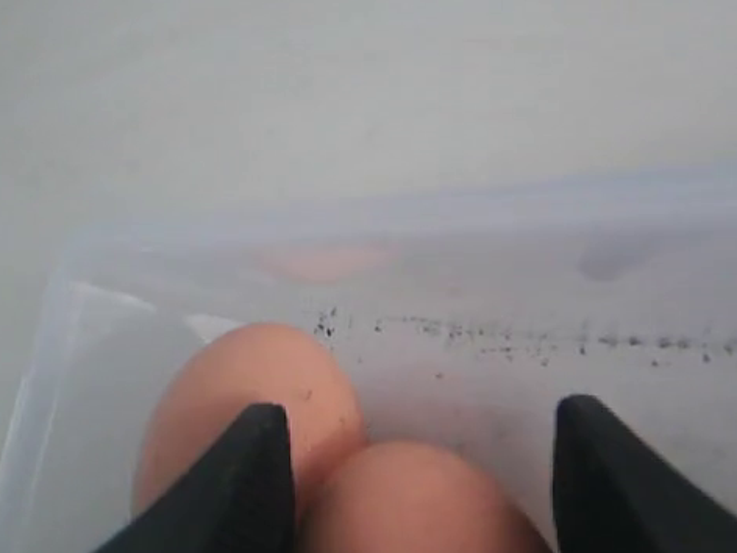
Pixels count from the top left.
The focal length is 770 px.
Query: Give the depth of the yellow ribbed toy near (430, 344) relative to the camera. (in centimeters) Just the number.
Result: not found
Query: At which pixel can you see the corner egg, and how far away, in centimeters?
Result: (234, 391), 13.1cm
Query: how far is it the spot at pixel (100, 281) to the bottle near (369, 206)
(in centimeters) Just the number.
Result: bottle not visible
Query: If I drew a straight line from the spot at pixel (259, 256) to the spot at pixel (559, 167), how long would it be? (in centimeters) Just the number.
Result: 9.3
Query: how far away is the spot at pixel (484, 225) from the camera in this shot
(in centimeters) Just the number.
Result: 16.5
